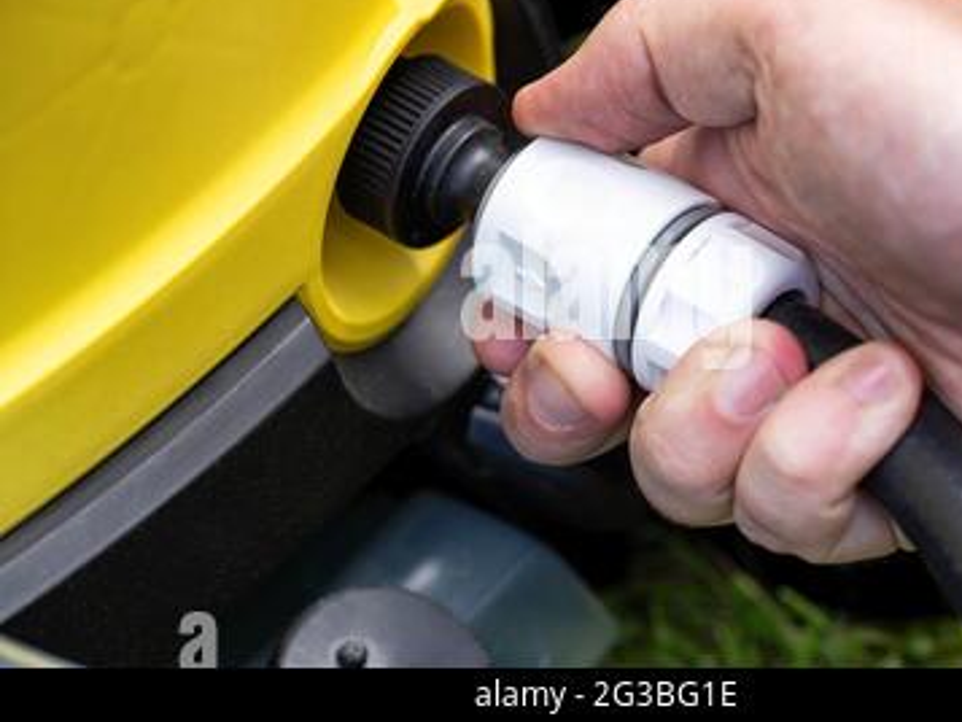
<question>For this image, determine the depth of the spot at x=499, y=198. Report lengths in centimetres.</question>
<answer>50.4</answer>
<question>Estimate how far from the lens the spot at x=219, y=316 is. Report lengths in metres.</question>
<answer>0.504</answer>
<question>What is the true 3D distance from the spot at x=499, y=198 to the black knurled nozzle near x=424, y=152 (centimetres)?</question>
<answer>2.0</answer>
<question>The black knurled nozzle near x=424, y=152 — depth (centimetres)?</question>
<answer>51.6</answer>
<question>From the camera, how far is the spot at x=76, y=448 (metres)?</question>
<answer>0.492</answer>
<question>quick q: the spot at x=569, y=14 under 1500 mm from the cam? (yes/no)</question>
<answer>Yes.</answer>
